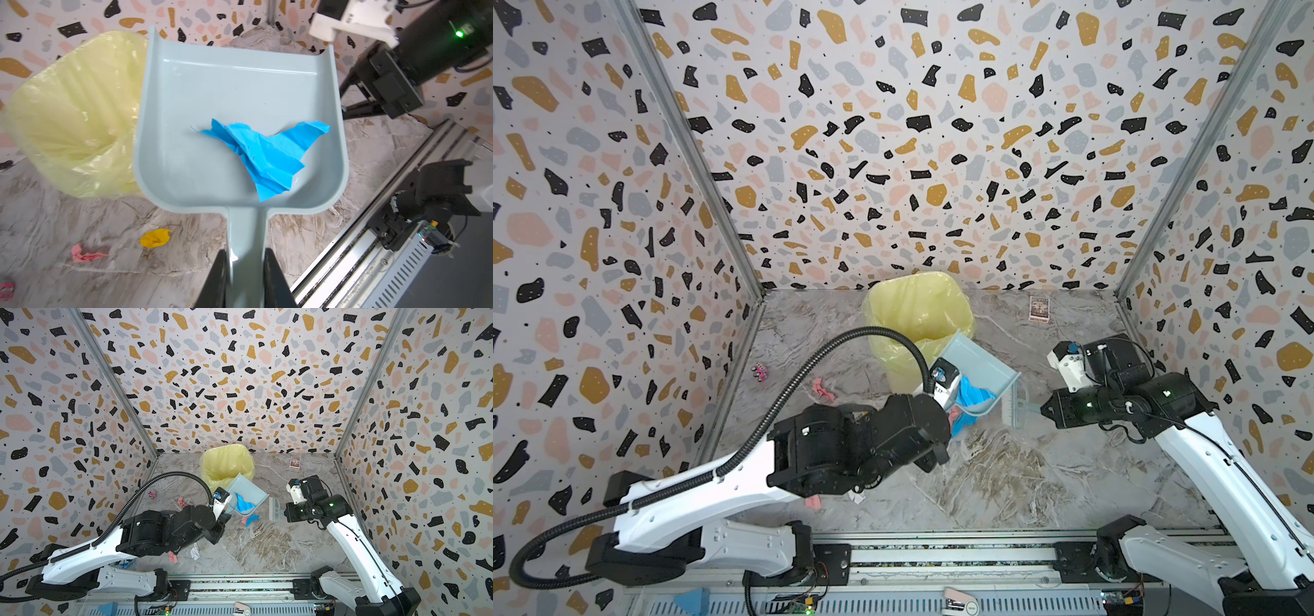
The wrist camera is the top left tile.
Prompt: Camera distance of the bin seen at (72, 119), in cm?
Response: 29.8 centimeters.

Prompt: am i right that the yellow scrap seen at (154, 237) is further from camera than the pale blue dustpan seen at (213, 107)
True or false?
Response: True.

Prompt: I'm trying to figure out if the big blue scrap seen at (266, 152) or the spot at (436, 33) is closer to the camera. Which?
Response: The big blue scrap seen at (266, 152).

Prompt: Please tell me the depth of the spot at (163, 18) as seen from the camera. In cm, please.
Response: 53.9 centimeters.

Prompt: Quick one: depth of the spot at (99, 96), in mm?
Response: 333 millimeters.

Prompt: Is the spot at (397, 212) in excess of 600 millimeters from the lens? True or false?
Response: False.

